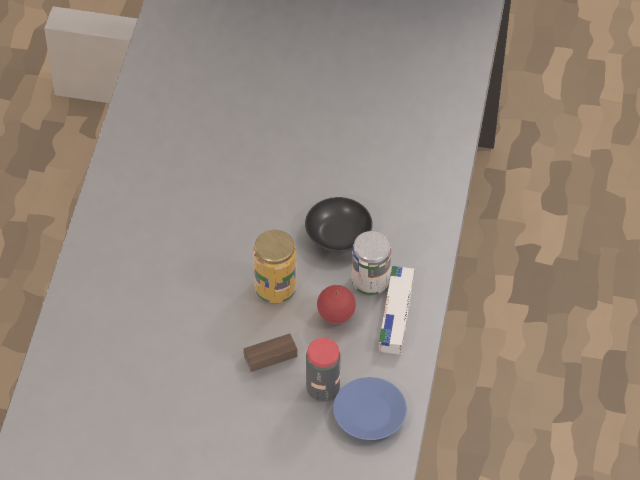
what is distance of the block at pixel (270, 352) to the camera
A. 4.11 m
B. 6.57 m

A.

Looking at this photo, what's the depth of the surface at (276, 351)?
A. 4.11 m
B. 5.76 m

A.

How far are the jar at pixel (274, 266) and the block at pixel (270, 352) from each other?
A. 0.10 m
B. 0.06 m
C. 0.03 m
D. 0.18 m

D.

How distant is the surface at (276, 351) from the plate at pixel (370, 408)?
A. 0.05 m
B. 0.08 m
C. 0.14 m
D. 0.23 m

D.

The jar at pixel (274, 266) is how far from the camera?
A. 2.73 m
B. 4.11 m
C. 9.37 m
D. 6.21 m

B.

What distance separates the plate at pixel (370, 408) from the camera?
A. 2.61 m
B. 4.06 m

B.

Please determine how far apart the surface at (369, 409) and the surface at (377, 236) are.
A. 0.23 m
B. 0.37 m
C. 0.14 m
D. 0.09 m

B.

